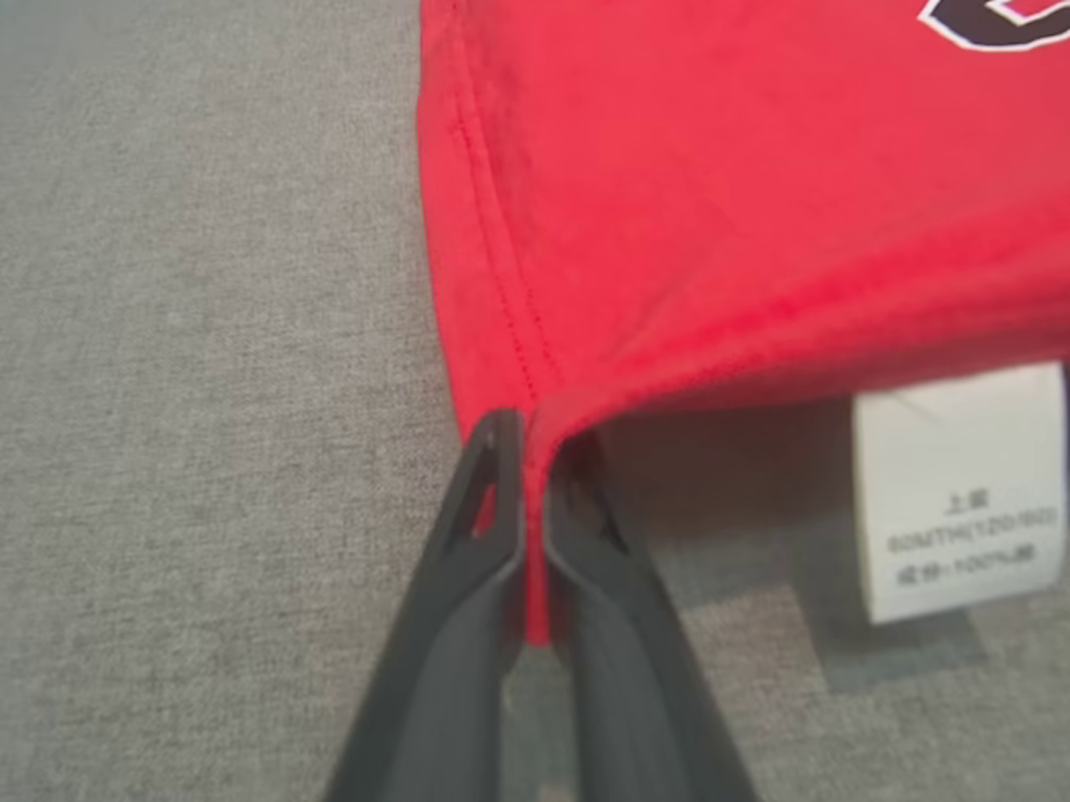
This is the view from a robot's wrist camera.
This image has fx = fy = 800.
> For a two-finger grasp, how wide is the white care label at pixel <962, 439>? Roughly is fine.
approx. 3cm
